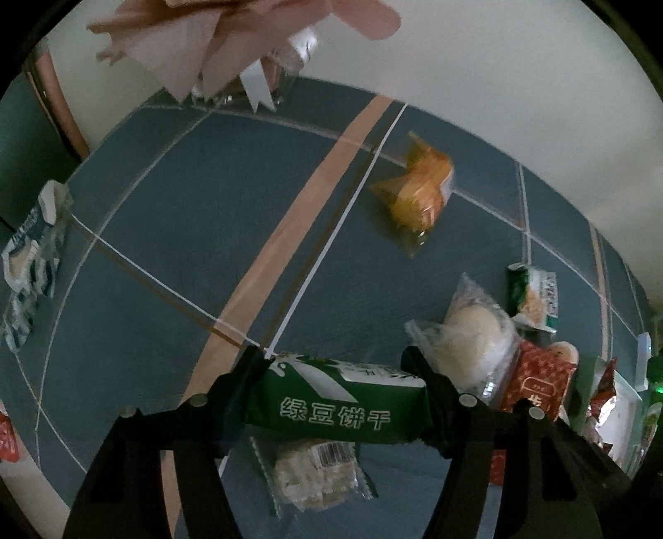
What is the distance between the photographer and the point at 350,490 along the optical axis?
12.2 cm

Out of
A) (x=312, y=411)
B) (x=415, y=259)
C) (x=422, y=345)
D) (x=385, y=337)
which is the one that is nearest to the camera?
(x=312, y=411)

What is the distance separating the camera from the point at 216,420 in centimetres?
6.6

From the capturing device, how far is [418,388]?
3.35 inches

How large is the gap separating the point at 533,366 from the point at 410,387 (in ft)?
0.47

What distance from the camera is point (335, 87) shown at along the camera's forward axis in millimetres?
300

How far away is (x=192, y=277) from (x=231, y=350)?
0.07 meters

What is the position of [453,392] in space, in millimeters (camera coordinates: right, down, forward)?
(46, 40, 81)

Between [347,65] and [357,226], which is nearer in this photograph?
[357,226]

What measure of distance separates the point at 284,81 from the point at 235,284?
0.995 feet

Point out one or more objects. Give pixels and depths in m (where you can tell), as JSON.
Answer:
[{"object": "blue-white packet", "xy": [29, 257]}, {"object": "green biscuit packet", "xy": [332, 409], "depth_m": 0.081}, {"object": "clear-wrapped white snack", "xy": [315, 473]}, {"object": "blue checked tablecloth", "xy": [166, 249], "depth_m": 0.186}]

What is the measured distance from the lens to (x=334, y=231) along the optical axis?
205 mm

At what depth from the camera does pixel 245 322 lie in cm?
17.3

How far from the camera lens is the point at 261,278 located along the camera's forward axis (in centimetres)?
18.6

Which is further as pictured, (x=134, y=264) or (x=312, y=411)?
(x=134, y=264)

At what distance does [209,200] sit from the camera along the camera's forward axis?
8.15 inches

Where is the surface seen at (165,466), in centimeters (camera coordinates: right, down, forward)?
(-12.4, 13.7, 12.5)

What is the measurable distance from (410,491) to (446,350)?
0.11 metres
